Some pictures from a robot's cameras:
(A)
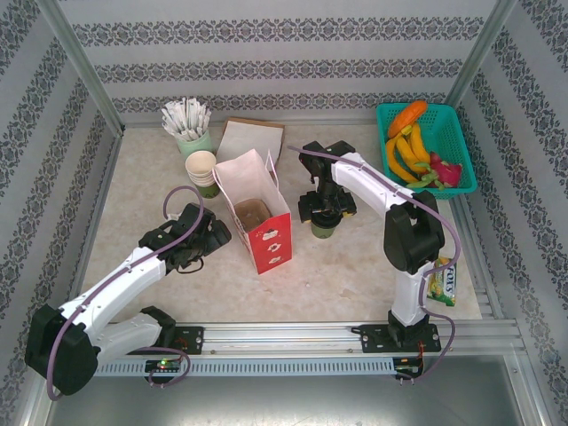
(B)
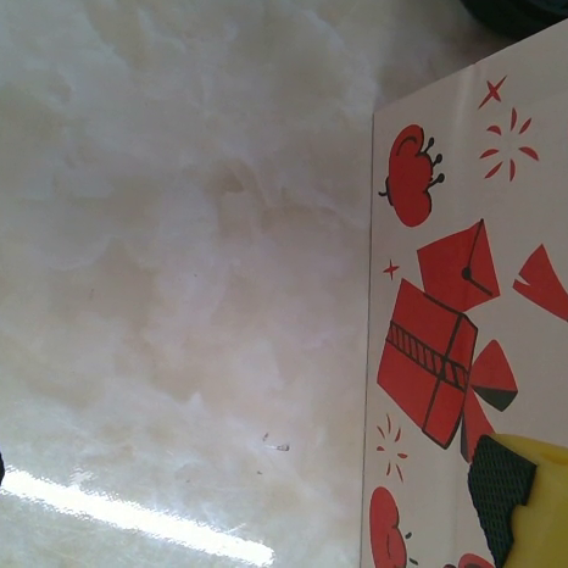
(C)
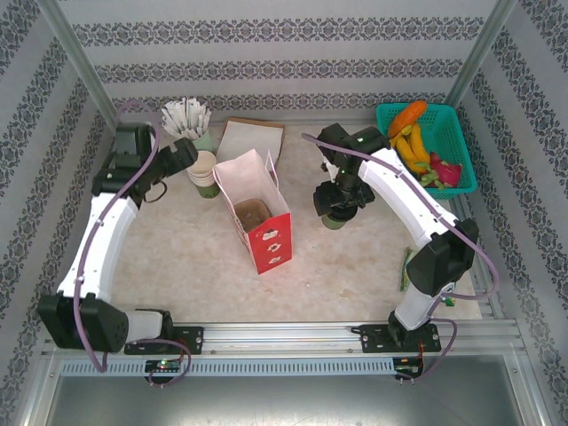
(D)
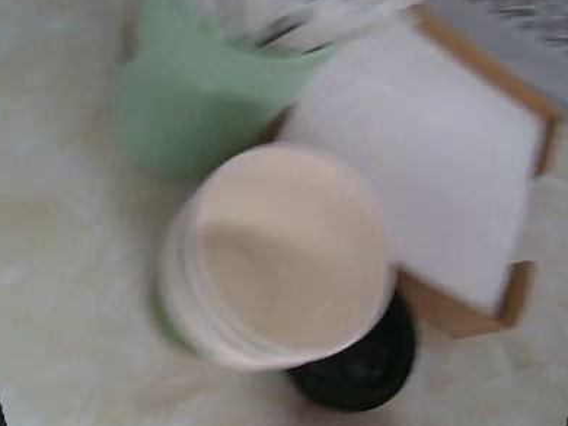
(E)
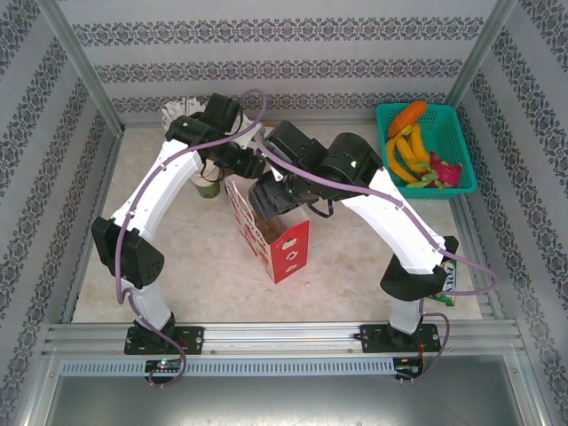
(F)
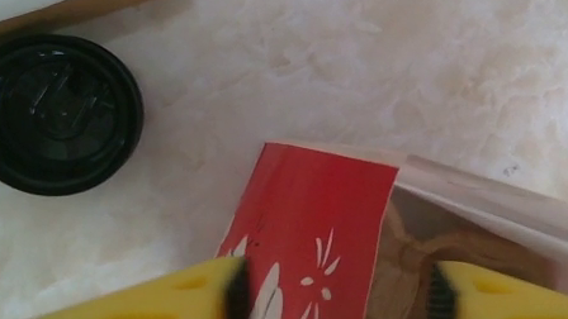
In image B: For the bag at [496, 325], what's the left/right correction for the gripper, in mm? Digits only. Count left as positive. -77
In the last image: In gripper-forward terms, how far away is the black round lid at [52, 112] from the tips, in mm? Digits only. 181
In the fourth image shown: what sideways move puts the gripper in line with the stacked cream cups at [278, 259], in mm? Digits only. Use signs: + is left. 3
